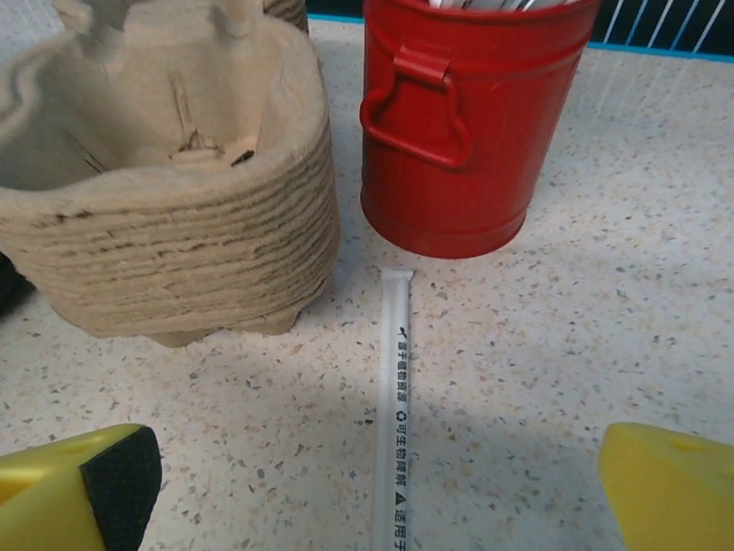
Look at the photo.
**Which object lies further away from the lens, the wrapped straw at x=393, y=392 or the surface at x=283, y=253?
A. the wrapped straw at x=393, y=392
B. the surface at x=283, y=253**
A.

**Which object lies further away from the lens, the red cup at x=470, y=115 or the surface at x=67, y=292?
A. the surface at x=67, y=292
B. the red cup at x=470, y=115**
B.

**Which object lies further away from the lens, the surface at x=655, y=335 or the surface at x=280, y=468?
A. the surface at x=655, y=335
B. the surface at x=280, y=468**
A.

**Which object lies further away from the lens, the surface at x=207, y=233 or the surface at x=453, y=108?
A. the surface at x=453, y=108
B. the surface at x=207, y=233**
A.

